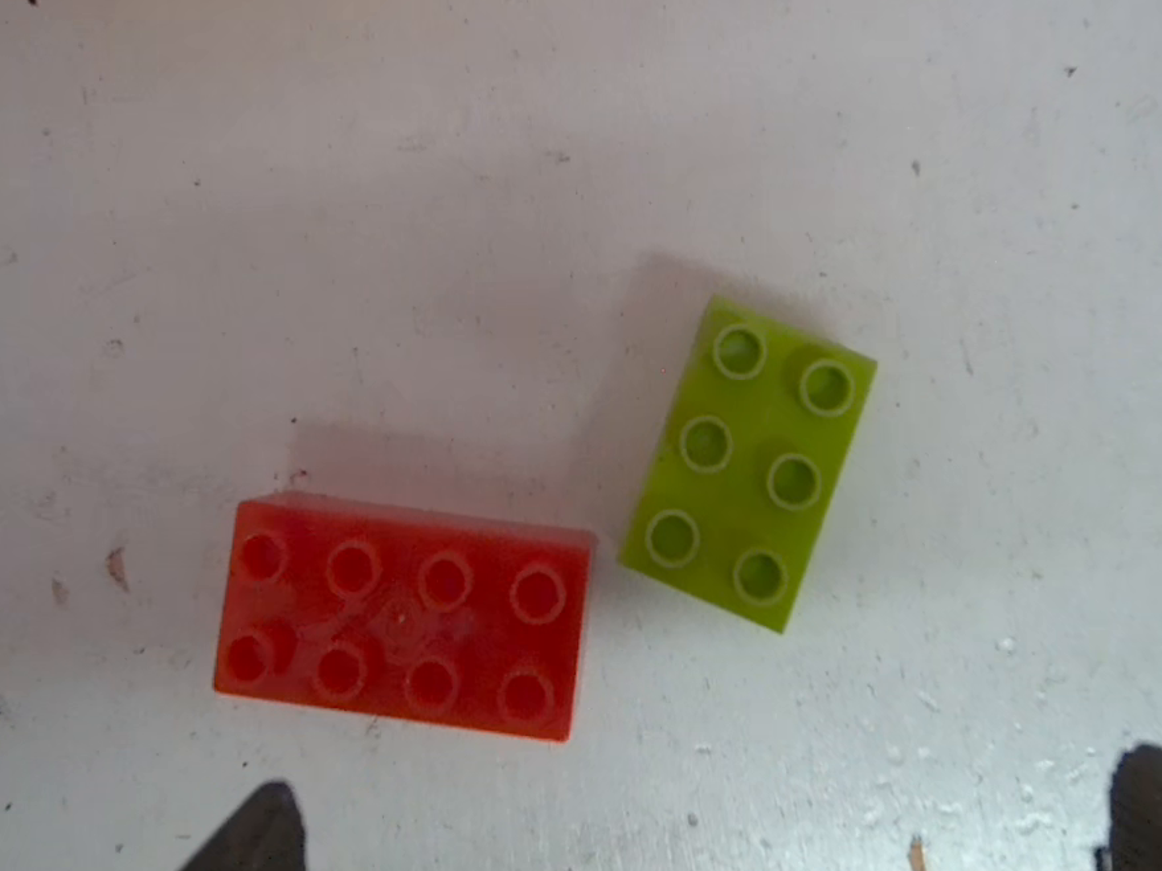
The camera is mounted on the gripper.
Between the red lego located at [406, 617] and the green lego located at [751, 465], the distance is 6.5cm.
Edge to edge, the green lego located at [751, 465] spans 3.0cm.
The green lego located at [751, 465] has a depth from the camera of 15.7cm.
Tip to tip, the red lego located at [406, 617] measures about 6.3cm.
